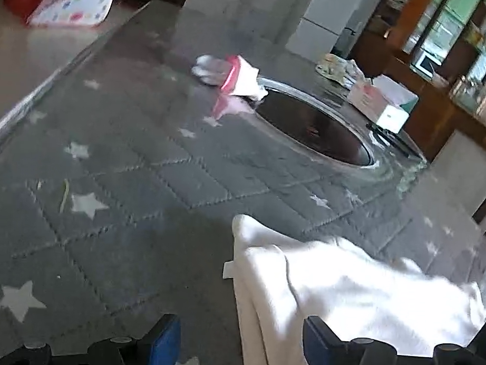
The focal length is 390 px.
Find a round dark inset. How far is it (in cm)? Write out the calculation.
Pixel: (293, 116)
Edge pixels: (265, 98), (371, 164)
Size in pixels = √((371 − 265)² + (164 − 98)²) = 125 px
True size ≈ 19.2 cm
Distance = focal length × true size / size in pixels = 390 × 19.2 / 125 = 59.9 cm
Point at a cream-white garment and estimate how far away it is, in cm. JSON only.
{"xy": [287, 280], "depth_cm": 24.5}
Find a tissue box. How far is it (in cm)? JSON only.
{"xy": [372, 97], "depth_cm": 78.5}
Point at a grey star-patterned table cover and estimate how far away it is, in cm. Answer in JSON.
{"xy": [85, 221], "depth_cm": 23.2}
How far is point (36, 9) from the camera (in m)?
2.209
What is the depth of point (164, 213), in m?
0.272
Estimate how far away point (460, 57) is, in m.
2.731
